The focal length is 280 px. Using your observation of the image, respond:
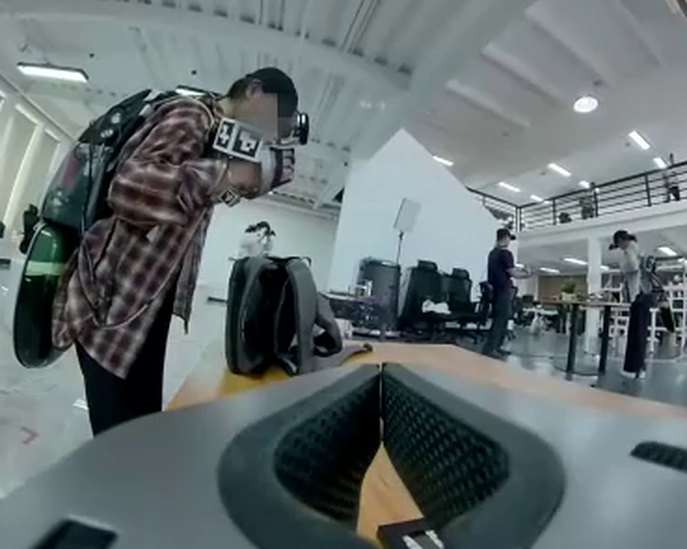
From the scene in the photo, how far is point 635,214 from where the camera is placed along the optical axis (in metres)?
3.683

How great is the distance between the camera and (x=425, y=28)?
168.5cm

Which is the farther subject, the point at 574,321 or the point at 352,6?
the point at 574,321

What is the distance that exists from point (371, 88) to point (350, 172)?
4.749 feet

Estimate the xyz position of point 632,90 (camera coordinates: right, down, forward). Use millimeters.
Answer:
(3449, -2119, 1873)

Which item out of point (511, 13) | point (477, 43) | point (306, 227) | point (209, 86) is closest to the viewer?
point (511, 13)

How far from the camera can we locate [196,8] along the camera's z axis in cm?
168.1

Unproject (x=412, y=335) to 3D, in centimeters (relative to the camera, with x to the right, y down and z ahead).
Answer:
(94.8, 87.9, 388.0)

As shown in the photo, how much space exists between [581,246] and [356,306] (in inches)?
214.21

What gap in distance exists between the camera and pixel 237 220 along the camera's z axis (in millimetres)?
4860

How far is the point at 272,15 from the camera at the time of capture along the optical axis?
1763 millimetres

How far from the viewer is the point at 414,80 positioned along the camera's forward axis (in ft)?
7.089

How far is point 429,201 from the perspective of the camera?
4164mm

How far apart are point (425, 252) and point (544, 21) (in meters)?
3.343

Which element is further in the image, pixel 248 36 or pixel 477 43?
pixel 248 36

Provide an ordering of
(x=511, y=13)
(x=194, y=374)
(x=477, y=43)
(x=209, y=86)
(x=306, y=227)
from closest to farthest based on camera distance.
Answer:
(x=194, y=374)
(x=511, y=13)
(x=477, y=43)
(x=209, y=86)
(x=306, y=227)

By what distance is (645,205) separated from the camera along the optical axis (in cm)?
349.4

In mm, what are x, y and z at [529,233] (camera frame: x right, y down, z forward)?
(4062, -806, 5313)

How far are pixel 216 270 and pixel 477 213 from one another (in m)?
4.711

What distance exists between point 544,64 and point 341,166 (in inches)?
126.89

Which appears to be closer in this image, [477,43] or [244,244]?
[477,43]

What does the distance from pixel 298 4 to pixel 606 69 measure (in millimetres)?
3306

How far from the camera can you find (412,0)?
1.447 metres
